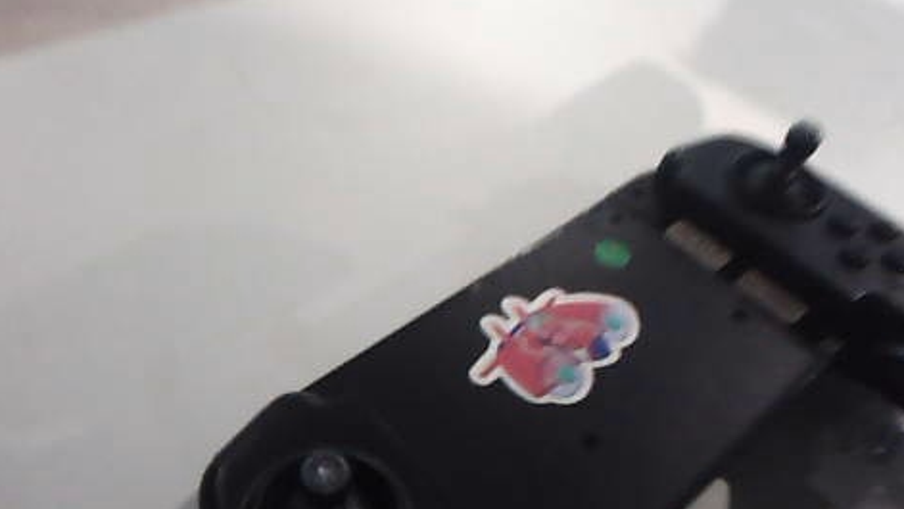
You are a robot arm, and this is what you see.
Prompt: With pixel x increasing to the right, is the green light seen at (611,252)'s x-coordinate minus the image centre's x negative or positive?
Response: Positive

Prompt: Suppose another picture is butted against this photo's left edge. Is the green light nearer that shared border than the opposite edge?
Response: No

